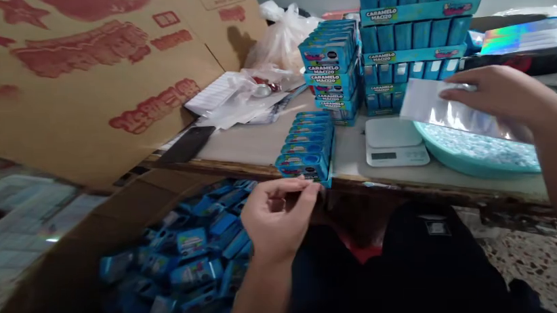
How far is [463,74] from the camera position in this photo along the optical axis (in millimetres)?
199

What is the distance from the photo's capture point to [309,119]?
48.3 cm

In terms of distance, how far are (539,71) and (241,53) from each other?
977mm

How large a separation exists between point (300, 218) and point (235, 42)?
87.6 cm

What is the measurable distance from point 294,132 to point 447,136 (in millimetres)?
315

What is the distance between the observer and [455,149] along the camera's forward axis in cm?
32.0

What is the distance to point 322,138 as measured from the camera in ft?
1.38

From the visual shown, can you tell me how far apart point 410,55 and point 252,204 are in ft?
1.51

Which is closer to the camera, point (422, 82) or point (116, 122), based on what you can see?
point (422, 82)

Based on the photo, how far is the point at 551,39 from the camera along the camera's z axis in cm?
32.1

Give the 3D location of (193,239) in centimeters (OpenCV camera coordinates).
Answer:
(-24.5, 33.7, 86.1)

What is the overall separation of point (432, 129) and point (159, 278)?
920 millimetres

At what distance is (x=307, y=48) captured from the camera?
343mm

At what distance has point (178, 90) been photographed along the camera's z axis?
28.24 inches

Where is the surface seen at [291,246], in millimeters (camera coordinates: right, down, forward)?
(19, 133, 277)

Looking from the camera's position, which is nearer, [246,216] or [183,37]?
[246,216]

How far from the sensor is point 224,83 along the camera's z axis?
0.78 meters

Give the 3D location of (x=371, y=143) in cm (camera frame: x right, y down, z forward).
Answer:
(20.6, -3.6, 45.6)

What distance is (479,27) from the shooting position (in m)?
0.48

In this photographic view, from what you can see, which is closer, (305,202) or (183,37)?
(305,202)

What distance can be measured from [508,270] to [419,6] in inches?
48.90
